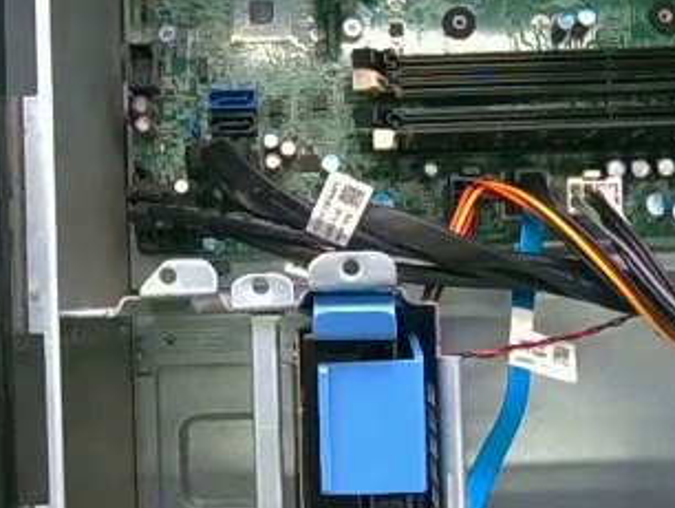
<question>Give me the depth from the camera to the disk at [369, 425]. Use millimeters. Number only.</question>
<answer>172</answer>
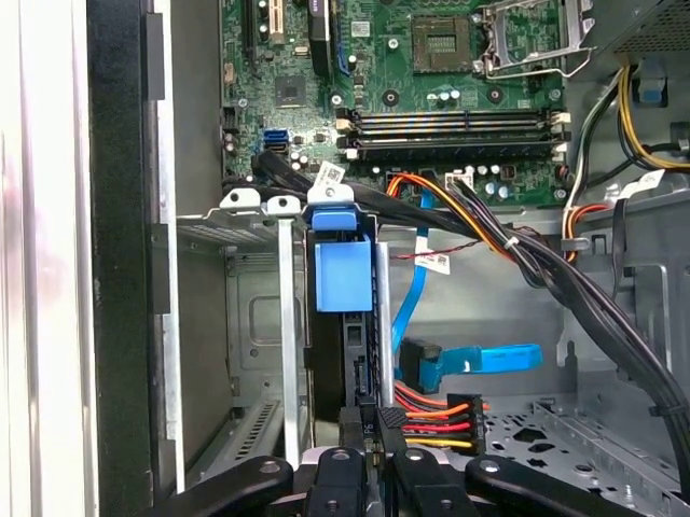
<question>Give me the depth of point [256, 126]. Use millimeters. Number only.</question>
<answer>301</answer>
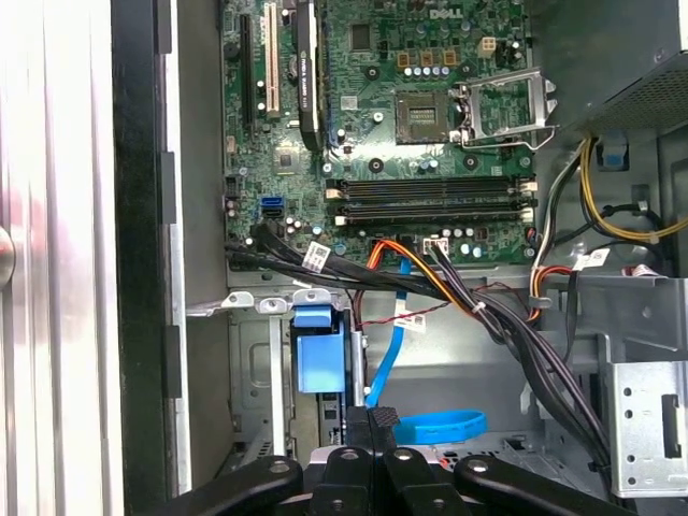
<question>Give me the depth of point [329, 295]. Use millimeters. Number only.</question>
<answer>195</answer>
